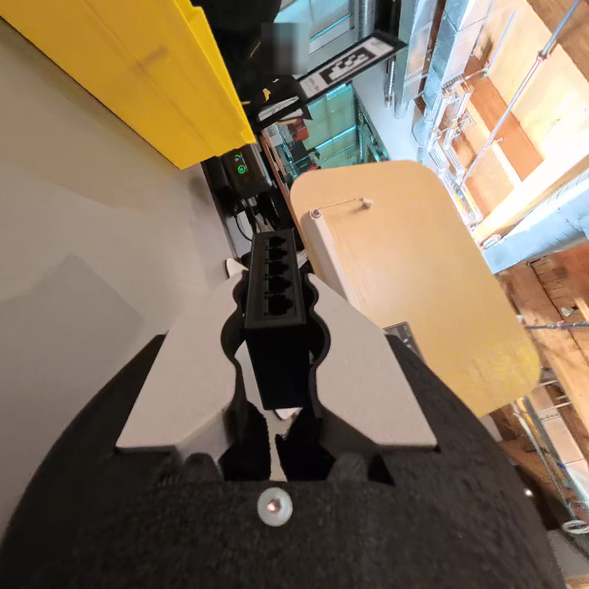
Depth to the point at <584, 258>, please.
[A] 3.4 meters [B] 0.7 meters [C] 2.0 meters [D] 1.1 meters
A
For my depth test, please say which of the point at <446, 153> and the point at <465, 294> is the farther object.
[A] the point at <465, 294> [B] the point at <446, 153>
B
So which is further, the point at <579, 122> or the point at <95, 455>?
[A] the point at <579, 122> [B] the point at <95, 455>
A
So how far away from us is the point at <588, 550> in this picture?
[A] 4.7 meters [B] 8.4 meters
A
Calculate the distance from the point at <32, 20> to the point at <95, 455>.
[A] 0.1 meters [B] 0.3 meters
B
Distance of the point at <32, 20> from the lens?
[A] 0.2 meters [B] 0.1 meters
A
